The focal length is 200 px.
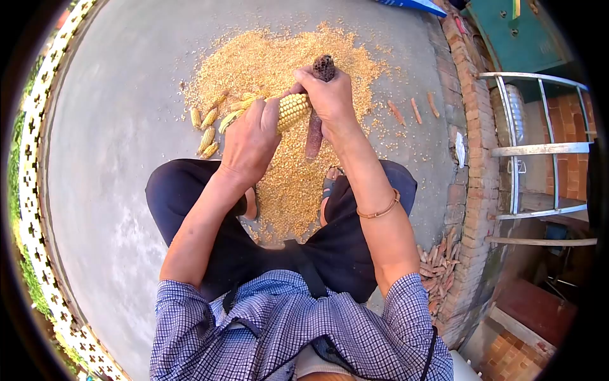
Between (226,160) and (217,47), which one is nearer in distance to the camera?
(226,160)

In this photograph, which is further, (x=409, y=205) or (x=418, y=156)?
(x=418, y=156)

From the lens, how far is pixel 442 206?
0.848 m

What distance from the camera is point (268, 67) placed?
71.9 cm

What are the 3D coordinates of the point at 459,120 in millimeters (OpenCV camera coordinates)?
(879, -391, 807)

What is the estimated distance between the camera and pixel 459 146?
81.9cm

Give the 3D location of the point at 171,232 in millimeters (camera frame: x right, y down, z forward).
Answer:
(-236, 78, 281)

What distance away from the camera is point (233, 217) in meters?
0.435

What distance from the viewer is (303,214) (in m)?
0.794

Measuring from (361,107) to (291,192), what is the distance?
47.0 centimetres

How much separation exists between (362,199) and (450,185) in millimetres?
898

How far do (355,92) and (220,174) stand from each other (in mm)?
728

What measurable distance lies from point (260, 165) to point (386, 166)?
0.726 ft

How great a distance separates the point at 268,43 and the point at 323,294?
97.2 cm

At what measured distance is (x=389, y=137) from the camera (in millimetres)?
793

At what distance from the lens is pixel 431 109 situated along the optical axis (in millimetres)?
784

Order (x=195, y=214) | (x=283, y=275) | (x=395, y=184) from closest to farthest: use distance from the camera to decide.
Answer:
(x=195, y=214) → (x=395, y=184) → (x=283, y=275)

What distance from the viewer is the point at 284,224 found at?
79.4 cm

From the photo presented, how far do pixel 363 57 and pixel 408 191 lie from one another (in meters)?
0.767

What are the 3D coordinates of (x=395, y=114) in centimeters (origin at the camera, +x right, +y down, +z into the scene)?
(41.0, -33.5, 77.8)

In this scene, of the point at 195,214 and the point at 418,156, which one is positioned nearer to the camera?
the point at 195,214

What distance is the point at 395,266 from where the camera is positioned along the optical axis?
263 millimetres

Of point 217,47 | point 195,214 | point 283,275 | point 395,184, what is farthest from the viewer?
point 217,47
